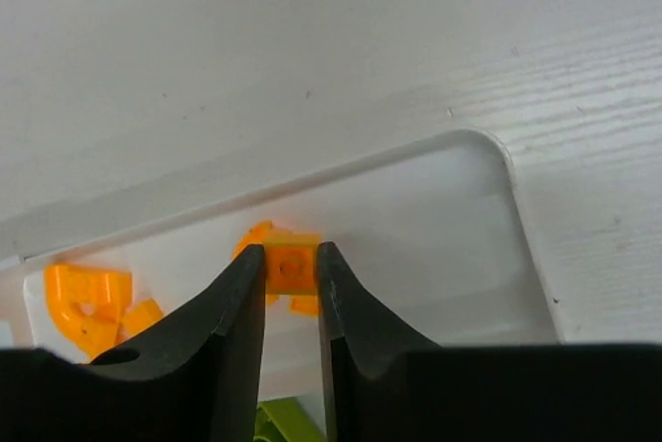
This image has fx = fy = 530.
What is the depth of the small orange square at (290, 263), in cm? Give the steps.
Physical size ≈ 1.7 cm
Edge pixels: (289, 294), (292, 234)
Size in the image = √((292 - 289)² + (294 - 234)²) = 60 px
Depth = focal length × physical size / size in the image = 530 × 1.7 / 60 = 15.0 cm
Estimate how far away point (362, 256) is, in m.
0.22
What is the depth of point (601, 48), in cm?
19.0
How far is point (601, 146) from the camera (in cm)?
19.1
